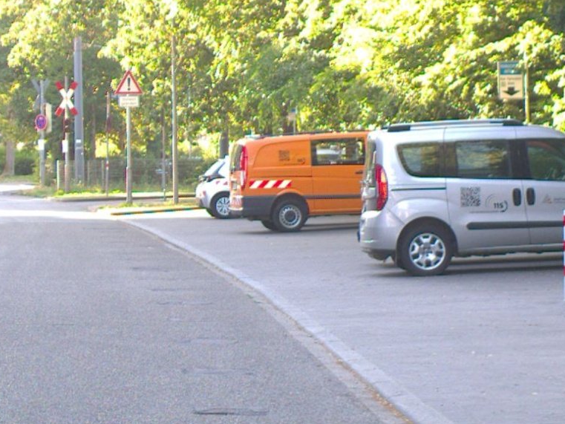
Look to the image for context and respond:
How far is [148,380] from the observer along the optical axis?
18.0 m

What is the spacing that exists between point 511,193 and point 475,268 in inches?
93.0

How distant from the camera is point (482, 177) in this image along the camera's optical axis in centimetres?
3162

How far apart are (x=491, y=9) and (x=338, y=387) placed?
28.5 m

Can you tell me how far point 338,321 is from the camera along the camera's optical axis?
24.8 meters

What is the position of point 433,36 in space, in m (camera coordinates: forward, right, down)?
(48.97, 2.90, -3.36)

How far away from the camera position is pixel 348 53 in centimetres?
5945

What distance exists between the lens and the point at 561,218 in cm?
3158

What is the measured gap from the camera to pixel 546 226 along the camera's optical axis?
1244 inches

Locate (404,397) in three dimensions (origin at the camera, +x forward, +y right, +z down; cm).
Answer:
(1694, 81, 122)

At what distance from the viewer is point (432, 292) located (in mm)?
28759

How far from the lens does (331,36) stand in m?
56.2

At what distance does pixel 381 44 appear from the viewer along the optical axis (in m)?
54.5

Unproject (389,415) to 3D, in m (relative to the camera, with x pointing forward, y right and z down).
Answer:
(16.19, 0.68, 1.28)
